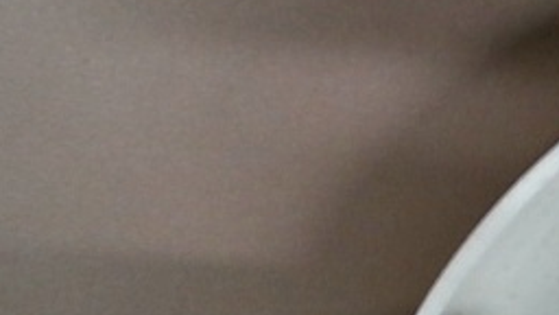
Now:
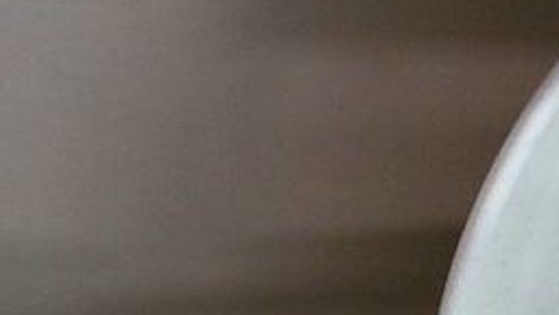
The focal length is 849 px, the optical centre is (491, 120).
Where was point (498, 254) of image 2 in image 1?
moved
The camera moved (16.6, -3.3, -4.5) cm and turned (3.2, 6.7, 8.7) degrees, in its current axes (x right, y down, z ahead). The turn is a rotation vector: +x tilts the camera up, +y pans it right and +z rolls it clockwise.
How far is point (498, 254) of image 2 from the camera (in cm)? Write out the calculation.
Same point in image 1: it moved, so can't triangulate
Depth ~ 15.7 cm
